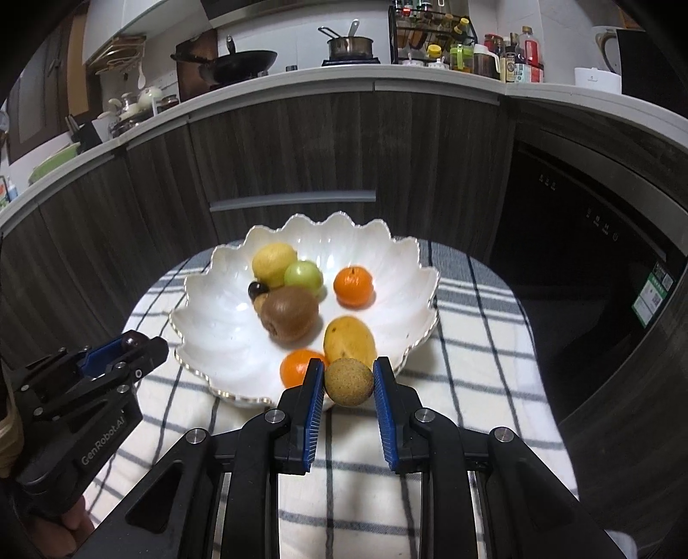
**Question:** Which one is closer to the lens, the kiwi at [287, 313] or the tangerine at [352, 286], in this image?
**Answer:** kiwi

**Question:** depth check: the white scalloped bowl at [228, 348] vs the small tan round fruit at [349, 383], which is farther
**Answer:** white scalloped bowl

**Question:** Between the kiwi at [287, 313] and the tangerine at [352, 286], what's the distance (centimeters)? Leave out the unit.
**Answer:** 8.2

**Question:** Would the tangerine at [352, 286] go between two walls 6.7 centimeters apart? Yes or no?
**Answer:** yes

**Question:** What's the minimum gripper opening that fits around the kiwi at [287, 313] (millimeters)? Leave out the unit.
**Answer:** 56

